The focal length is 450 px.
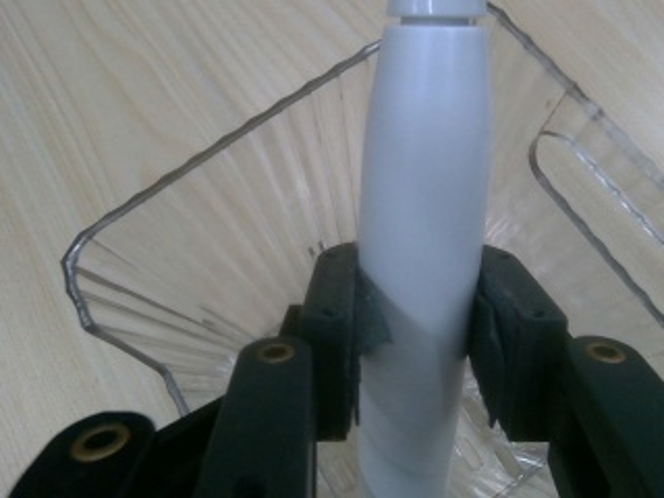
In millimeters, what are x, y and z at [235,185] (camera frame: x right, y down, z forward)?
(-42, -28, 204)

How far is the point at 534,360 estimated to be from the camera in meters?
0.070

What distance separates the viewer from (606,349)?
6.7 cm

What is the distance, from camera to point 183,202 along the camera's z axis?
0.203 m

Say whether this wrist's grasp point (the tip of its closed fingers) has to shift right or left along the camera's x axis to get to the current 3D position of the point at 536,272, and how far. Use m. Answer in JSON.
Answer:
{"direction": "right", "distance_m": 0.067}

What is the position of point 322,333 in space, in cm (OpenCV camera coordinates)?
(-0.1, 1.3, 7.2)

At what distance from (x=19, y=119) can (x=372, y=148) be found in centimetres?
21.2

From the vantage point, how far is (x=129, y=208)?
0.669 ft

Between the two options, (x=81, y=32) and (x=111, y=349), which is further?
(x=81, y=32)

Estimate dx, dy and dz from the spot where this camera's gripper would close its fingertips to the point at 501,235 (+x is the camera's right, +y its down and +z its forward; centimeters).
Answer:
(5.4, -1.2, 7.7)

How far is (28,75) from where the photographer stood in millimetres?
232

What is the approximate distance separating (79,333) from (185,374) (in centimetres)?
4.7

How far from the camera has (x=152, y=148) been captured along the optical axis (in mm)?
213

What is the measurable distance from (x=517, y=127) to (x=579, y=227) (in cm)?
5.5

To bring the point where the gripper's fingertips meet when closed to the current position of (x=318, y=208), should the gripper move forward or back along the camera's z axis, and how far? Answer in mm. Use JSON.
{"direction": "forward", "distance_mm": 88}

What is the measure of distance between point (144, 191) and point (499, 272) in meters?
0.169

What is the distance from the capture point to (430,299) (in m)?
0.084

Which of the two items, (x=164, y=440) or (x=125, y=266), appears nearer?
(x=164, y=440)

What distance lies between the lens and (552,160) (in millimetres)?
198

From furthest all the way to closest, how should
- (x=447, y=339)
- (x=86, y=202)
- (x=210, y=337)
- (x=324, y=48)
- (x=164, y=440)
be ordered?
(x=324, y=48) → (x=86, y=202) → (x=210, y=337) → (x=447, y=339) → (x=164, y=440)

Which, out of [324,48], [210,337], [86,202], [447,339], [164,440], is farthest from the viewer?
[324,48]

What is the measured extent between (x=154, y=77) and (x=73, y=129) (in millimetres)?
44

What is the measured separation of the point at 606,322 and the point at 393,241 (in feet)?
0.451

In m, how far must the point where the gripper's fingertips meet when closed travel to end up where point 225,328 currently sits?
0.097

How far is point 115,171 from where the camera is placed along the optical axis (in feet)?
0.691

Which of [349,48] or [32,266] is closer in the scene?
[32,266]

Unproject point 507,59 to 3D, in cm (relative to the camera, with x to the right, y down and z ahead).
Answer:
(8.8, -9.5, 21.9)
